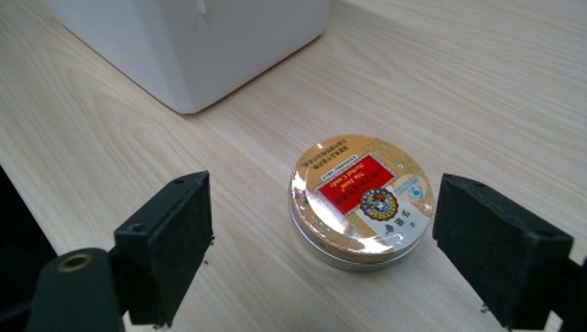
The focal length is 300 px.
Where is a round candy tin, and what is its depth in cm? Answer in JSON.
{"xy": [362, 199], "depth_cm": 14.6}
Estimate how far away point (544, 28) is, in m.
0.287
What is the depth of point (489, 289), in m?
0.075
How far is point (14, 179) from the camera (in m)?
0.178
